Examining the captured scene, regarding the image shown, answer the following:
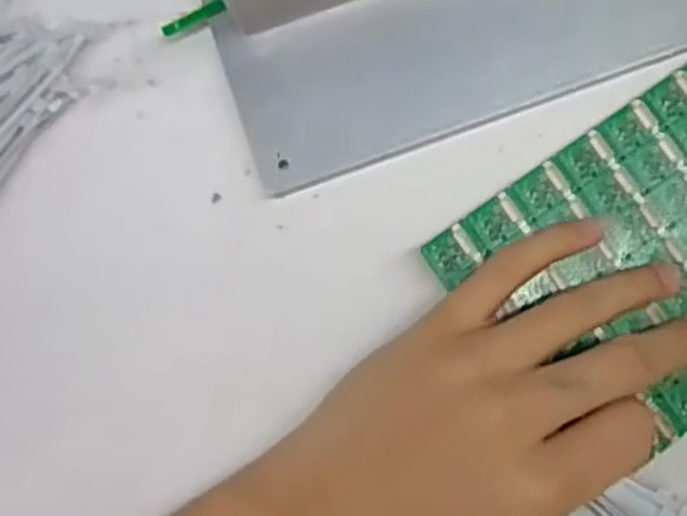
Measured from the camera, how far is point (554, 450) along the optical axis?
0.833 feet

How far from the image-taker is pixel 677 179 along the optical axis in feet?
1.00

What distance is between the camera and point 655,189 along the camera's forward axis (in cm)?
30.7

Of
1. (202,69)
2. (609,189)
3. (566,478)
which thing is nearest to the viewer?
(566,478)

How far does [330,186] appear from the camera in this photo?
33.5cm

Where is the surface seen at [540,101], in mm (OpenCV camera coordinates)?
(79, -63, 324)

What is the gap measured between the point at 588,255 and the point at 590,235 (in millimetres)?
13

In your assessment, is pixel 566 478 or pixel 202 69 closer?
pixel 566 478

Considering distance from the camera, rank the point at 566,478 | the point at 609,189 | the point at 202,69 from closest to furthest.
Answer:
the point at 566,478
the point at 609,189
the point at 202,69

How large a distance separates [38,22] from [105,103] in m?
0.04

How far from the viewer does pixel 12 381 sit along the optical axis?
342 millimetres

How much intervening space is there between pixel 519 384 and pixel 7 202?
21.1cm

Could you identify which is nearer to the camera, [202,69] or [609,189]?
[609,189]

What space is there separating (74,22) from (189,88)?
0.175ft

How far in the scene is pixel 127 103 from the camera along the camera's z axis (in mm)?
343

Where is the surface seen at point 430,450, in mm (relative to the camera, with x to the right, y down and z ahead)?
(28, 59, 264)

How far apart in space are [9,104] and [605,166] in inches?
9.11

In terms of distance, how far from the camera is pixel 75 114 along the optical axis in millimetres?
342

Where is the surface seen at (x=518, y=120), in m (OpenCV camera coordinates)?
(0.071, -0.055, 0.326)

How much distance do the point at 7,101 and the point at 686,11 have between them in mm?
271

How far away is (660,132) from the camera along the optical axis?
308 mm

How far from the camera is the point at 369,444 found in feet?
0.91
